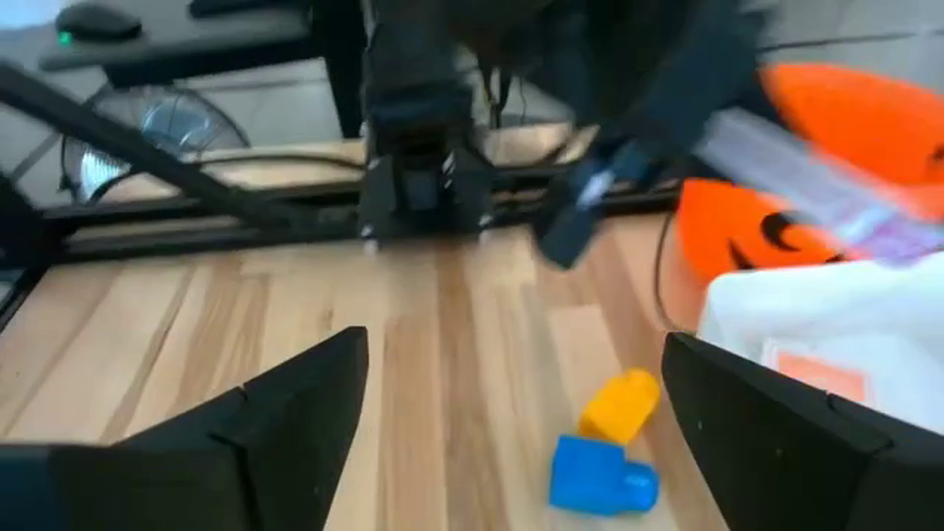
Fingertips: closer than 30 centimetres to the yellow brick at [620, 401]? Yes
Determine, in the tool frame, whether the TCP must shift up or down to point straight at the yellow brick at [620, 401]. It's down.
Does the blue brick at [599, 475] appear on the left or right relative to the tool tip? Easy: right.
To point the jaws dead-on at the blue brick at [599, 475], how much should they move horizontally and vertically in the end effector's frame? Move the gripper 6.1 centimetres right and 14.8 centimetres down.
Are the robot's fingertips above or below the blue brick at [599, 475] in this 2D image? In the 2D image, the robot's fingertips are above the blue brick at [599, 475].
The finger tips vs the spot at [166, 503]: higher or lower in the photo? The finger tips are higher in the photo.
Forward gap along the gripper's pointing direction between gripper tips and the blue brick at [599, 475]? Around 11.5 centimetres to go.
